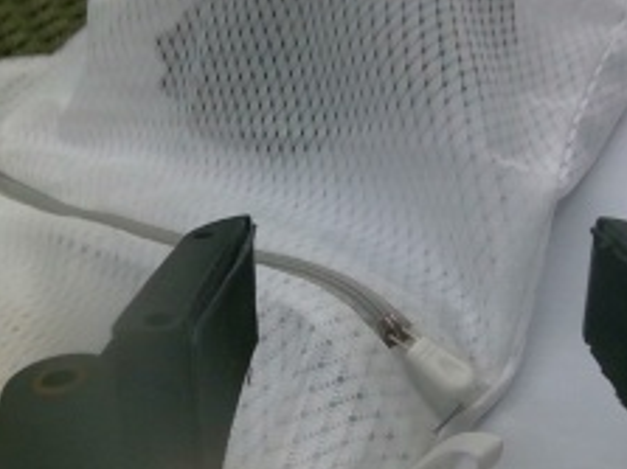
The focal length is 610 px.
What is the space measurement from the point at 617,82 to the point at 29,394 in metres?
0.266

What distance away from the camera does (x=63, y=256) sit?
0.886 feet

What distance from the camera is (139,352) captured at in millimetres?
76

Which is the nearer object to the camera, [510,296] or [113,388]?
[113,388]

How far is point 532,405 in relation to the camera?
188mm

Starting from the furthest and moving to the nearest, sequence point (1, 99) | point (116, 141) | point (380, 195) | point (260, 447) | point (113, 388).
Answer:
point (1, 99)
point (116, 141)
point (380, 195)
point (260, 447)
point (113, 388)

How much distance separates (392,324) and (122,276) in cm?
11.6

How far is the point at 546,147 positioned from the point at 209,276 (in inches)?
7.19

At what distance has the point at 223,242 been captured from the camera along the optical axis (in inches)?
3.79

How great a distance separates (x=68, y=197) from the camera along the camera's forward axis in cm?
30.7

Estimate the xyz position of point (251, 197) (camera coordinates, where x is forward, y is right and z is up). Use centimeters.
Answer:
(26.6, -2.6, 1.6)

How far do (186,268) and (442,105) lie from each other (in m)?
0.160

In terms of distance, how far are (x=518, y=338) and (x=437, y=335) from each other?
0.028 m

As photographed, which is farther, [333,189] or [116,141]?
[116,141]

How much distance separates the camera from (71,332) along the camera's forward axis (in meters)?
0.240

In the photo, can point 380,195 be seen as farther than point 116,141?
No

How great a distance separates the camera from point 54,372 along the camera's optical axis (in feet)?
0.246

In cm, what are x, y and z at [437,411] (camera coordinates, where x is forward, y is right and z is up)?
(18.4, 3.8, -5.4)

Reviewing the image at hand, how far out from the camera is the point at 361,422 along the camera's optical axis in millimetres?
172

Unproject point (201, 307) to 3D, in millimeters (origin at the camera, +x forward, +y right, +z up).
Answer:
(81, -14, -9)

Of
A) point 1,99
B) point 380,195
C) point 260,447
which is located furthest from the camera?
point 1,99

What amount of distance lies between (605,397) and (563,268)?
5.3 cm

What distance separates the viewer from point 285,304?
195 mm
